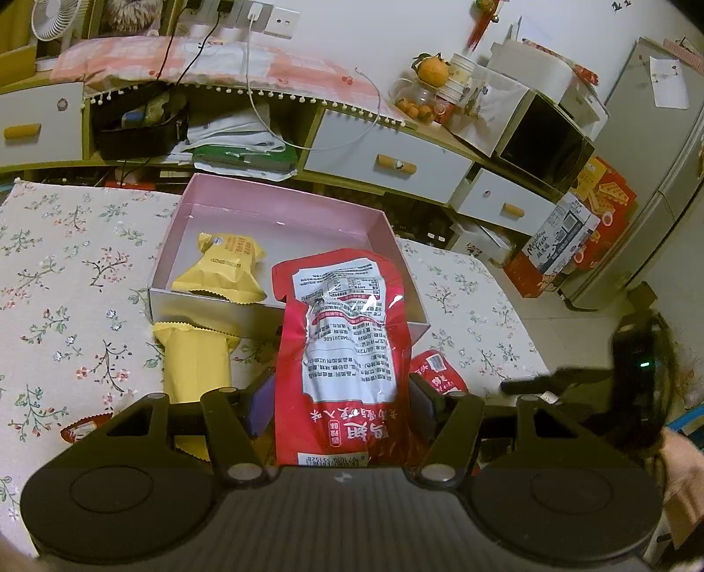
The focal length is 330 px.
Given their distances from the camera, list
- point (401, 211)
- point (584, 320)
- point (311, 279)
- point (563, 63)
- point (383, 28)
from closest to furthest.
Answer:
point (311, 279) → point (563, 63) → point (383, 28) → point (401, 211) → point (584, 320)

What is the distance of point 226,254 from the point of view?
0.26 meters

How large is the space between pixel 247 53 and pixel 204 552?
80.9 cm

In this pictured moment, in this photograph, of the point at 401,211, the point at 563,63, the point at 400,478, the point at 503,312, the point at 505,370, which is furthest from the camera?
the point at 401,211

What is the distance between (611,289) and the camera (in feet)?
4.44

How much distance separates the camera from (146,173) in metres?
0.65

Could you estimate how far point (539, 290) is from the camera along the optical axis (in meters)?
1.22

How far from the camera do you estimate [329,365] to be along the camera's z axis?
13.2cm

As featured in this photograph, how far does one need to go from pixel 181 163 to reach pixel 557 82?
1.02 m

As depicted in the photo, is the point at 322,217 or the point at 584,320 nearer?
the point at 322,217

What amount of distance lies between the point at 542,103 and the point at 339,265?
0.94m

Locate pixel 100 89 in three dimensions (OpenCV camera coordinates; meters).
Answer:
(-0.506, -0.444, 0.432)

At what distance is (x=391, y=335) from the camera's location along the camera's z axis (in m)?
0.15

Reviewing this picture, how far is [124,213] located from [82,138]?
0.46 metres

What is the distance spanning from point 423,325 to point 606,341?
1751 millimetres

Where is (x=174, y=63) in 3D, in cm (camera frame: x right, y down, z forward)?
(-35.0, -49.8, 48.3)

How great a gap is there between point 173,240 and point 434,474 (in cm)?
30.7

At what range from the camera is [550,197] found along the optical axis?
101.3 cm

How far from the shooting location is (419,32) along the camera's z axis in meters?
0.75

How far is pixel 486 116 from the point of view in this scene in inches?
31.83

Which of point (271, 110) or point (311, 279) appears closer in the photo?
point (311, 279)

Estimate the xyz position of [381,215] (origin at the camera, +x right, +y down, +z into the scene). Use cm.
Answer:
(5.3, -11.5, 43.0)
